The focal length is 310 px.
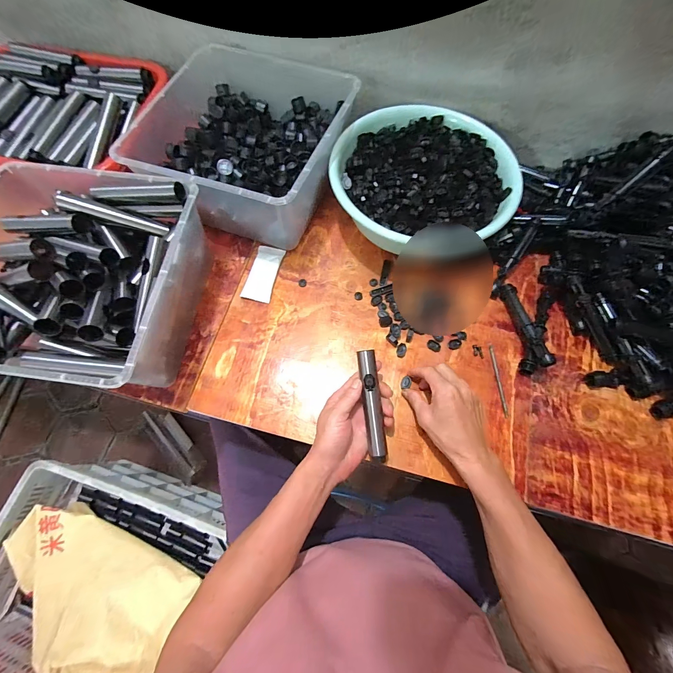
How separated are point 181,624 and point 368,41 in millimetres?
825

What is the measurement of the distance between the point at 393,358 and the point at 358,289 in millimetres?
134

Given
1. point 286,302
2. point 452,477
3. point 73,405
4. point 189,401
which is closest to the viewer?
point 452,477

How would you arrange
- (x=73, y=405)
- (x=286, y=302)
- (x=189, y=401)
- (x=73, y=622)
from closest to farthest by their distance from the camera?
(x=189, y=401) < (x=286, y=302) < (x=73, y=622) < (x=73, y=405)

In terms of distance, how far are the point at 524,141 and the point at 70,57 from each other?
0.855 metres

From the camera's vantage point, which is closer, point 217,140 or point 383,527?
point 383,527

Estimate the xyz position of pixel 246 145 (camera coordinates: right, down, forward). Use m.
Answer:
(-0.167, -0.353, 0.574)

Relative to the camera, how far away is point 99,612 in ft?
2.277

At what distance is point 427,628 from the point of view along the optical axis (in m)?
0.271

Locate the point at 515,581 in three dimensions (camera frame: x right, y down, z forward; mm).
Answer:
(199, 274, 347)

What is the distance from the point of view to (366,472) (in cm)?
102.5

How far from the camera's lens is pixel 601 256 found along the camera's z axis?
47.5 cm

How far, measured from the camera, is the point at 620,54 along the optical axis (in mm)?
437

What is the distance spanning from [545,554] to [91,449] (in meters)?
1.346

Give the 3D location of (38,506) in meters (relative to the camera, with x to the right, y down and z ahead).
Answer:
(-0.740, 0.421, 0.770)

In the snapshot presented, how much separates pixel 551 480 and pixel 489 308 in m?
0.265

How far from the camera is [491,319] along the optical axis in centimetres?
51.4

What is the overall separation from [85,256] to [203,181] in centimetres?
18.7

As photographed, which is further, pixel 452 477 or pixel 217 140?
pixel 217 140

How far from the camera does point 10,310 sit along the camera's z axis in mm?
409

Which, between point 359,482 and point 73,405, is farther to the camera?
point 73,405

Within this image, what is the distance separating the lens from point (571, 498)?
42.4cm

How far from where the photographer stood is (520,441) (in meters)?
0.450
